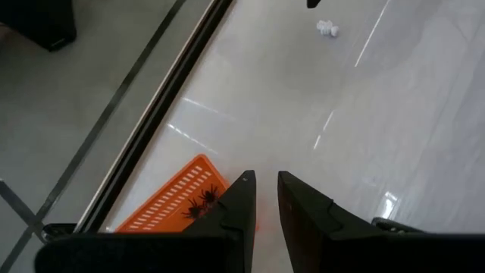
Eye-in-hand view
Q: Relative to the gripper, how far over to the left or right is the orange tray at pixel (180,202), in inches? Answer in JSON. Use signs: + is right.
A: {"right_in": -3.9}
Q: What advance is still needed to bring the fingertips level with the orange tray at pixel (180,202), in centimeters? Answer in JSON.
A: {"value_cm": 19.0}
